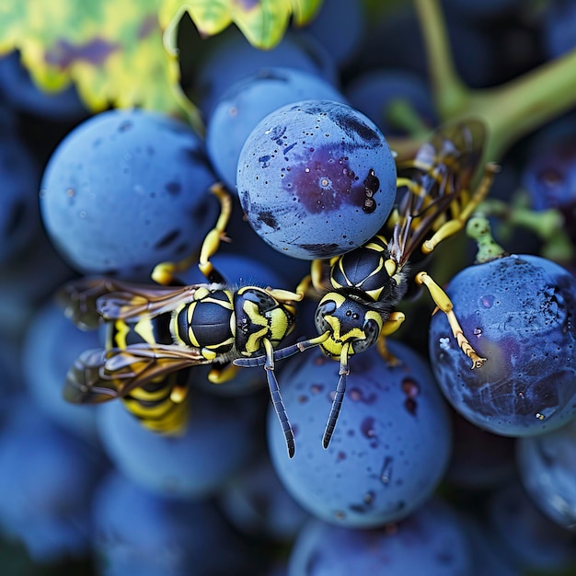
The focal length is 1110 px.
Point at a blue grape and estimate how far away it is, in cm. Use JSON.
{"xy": [363, 437], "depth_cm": 8.6}
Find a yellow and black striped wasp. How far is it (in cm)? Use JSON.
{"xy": [391, 255], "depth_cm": 8.0}
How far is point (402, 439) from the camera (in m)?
0.086
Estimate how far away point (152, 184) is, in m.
0.088
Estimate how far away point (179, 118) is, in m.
0.096
